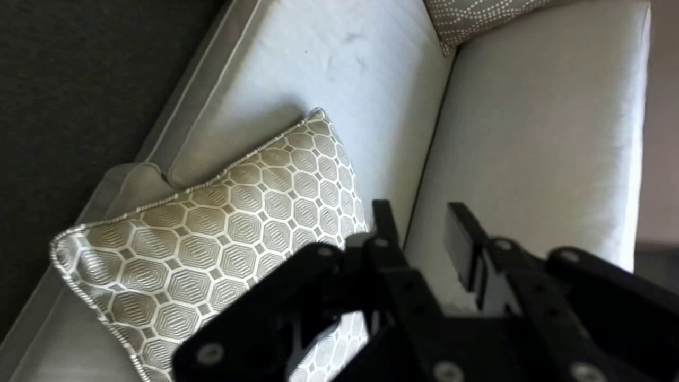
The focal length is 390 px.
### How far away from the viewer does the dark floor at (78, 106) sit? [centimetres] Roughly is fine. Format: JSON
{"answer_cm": 85}

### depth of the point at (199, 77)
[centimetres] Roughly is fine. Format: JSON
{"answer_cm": 69}

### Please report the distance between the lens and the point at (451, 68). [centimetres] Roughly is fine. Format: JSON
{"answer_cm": 117}

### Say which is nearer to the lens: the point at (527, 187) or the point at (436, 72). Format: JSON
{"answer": "point at (527, 187)"}

